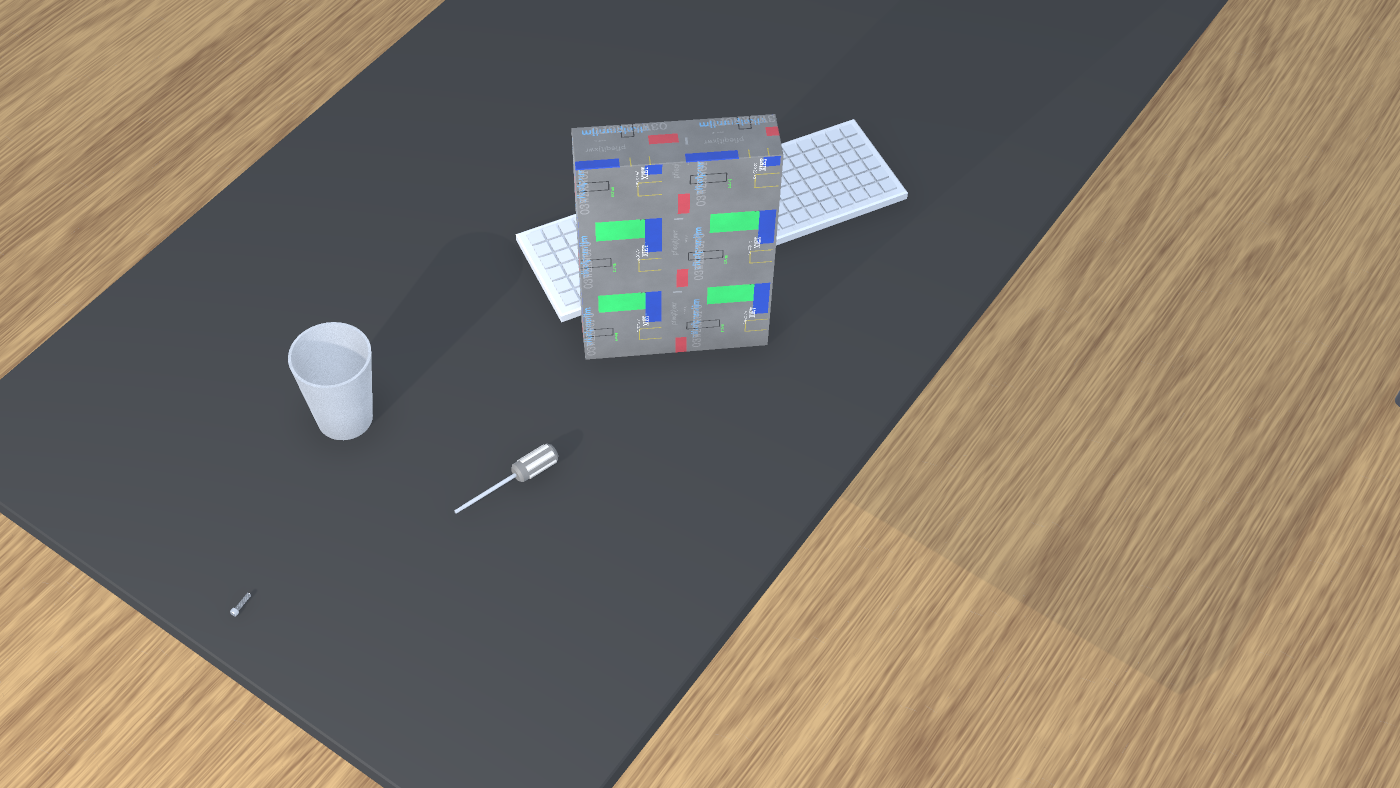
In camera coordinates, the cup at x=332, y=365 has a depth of 6.1 ft.
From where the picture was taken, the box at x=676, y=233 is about 5.8 ft away.
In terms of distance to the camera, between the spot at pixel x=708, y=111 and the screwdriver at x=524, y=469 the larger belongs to the spot at pixel x=708, y=111.
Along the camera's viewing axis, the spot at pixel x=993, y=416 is 9.1 ft out.
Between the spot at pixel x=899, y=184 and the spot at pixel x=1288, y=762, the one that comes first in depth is the spot at pixel x=899, y=184.
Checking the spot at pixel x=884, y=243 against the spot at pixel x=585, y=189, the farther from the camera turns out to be the spot at pixel x=884, y=243.
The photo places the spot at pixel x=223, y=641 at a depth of 5.6 ft.
